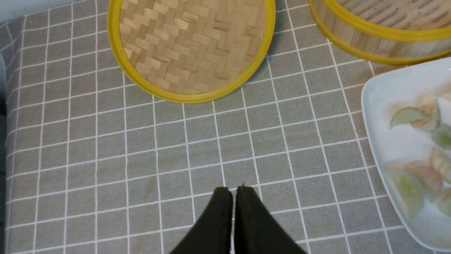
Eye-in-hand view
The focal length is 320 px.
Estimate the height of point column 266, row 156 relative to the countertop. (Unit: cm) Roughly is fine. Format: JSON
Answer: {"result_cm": 0}
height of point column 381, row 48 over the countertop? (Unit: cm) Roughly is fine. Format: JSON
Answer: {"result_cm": 3}
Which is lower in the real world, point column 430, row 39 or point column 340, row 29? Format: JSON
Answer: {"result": "point column 340, row 29"}
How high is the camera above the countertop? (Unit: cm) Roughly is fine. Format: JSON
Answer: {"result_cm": 44}
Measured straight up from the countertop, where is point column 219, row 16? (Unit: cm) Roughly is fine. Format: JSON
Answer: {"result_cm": 3}
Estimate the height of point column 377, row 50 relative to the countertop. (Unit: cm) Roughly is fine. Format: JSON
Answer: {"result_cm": 3}
